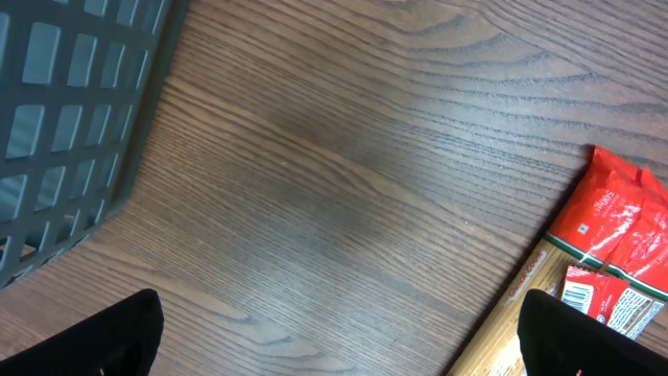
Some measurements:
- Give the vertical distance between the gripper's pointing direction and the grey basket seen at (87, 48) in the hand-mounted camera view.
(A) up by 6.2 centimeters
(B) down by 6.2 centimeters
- (A) up by 6.2 centimeters
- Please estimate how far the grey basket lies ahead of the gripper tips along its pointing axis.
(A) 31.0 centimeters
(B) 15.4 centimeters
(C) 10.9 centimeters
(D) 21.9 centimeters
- (C) 10.9 centimeters
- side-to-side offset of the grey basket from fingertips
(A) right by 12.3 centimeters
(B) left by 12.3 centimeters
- (B) left by 12.3 centimeters
